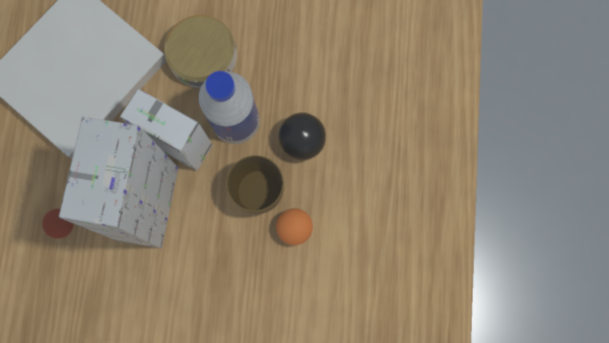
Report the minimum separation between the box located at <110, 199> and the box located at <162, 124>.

0.7 cm

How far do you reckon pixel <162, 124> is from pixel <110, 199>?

13.5 cm

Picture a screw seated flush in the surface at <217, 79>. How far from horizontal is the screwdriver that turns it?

90 deg

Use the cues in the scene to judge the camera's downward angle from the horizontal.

78 deg

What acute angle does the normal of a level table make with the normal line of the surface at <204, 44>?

0 deg

